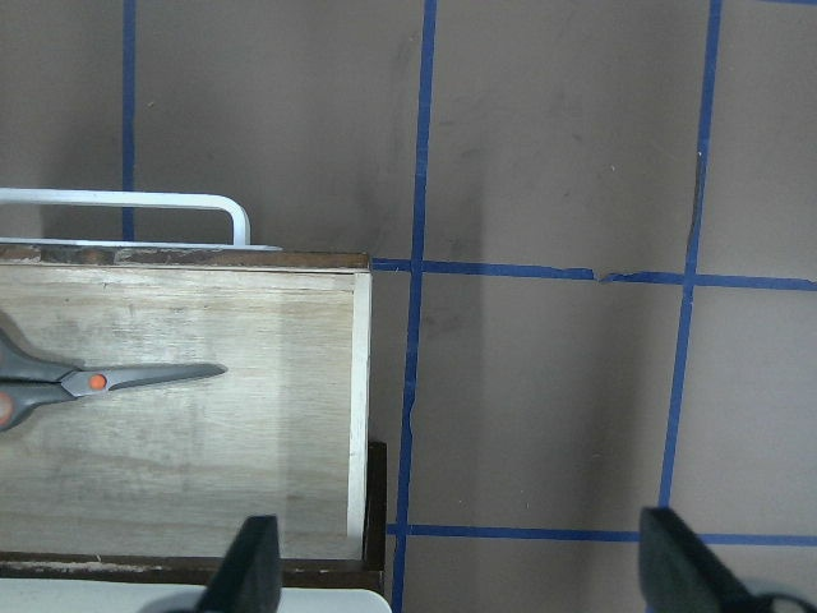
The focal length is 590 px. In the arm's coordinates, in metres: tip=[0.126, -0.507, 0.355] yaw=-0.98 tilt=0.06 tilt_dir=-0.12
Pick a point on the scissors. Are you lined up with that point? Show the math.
Scissors: pixel (32, 382)
Where the gripper would land: (414, 349)
Error right in the image ≈ -0.253 m
Error up in the image ≈ 0.001 m
Image right, in the arm's axes = (cos(yaw), sin(yaw)) = (cos(-0.98), sin(-0.98)) = (0.557, -0.830)
Image up, in the arm's axes = (-sin(yaw), cos(yaw)) = (0.830, 0.557)
Move = error right · image right + error up · image up = -0.253 · (0.557, -0.830) + 0.001 · (0.830, 0.557) = (-0.140, 0.211) m
New position = tip + move = (0.126, -0.507) + (-0.140, 0.211) = (-0.014, -0.296) m
Distance to move = √((-0.140)² + 0.211²) = 0.253 m
Lined up (within 0.02 m)? 0.253 ≥ 0.02, so no
